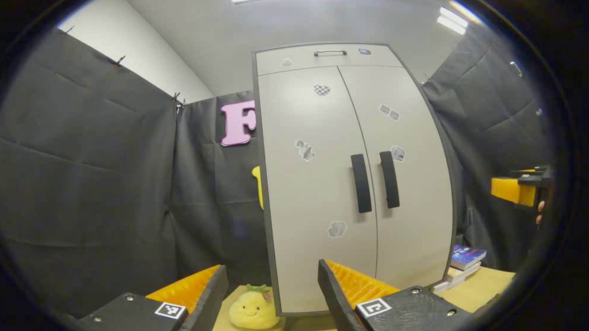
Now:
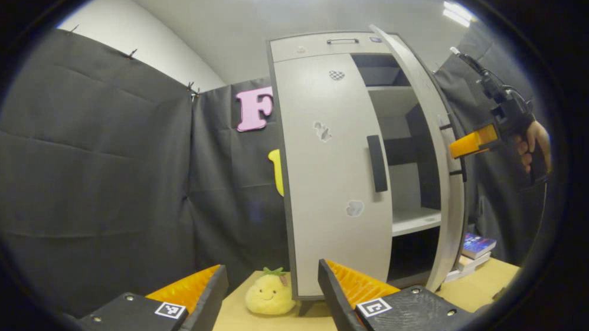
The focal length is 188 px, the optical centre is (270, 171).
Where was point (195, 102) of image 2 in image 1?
[180, 114]
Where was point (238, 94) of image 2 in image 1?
[223, 107]
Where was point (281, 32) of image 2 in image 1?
[269, 43]
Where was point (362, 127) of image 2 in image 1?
[346, 146]
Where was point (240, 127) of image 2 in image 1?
[224, 142]
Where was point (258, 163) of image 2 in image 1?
[242, 179]
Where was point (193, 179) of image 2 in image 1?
[176, 192]
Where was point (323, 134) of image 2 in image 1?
[305, 153]
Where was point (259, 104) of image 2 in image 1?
[244, 118]
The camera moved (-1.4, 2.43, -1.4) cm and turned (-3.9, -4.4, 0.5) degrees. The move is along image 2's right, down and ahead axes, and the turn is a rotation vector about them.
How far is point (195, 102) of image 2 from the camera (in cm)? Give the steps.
In image 1: (180, 114)
Lens distortion: too large to triangulate
Depth by eye ≈ 126.3 cm
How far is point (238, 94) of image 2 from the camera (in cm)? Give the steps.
In image 1: (223, 107)
Lens distortion: too large to triangulate
Depth by eye ≈ 124.1 cm
